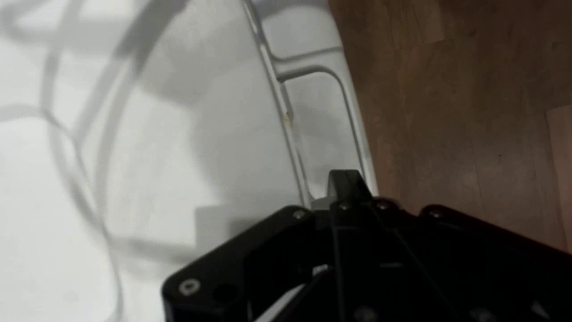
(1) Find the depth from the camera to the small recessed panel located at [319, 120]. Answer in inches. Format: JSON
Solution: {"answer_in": 7.2}
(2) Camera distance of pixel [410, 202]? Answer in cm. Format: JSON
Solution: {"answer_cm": 81.9}
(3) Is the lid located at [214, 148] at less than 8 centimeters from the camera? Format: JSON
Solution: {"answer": false}
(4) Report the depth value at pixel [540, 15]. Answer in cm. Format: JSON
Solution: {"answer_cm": 80.3}
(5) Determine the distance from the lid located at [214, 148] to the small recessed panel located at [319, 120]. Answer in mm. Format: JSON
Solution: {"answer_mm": 59}
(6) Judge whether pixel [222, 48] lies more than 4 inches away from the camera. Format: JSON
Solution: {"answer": true}
